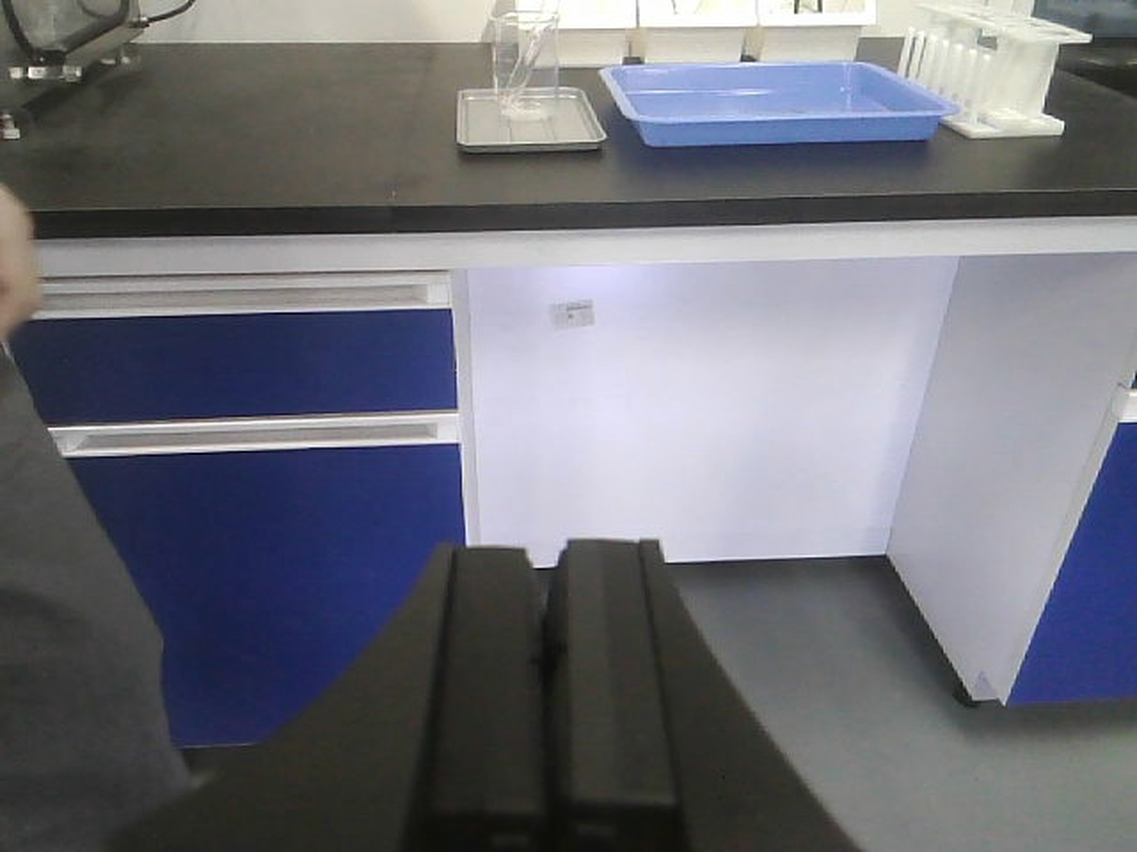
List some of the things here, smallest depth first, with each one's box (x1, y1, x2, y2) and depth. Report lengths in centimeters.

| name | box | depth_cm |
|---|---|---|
| white plastic rack | [897, 2, 1091, 138] | 88.0 |
| clear glass beaker | [490, 11, 560, 119] | 89.8 |
| silver metal tray | [457, 87, 606, 153] | 91.8 |
| blue plastic tray | [600, 62, 958, 146] | 102.7 |

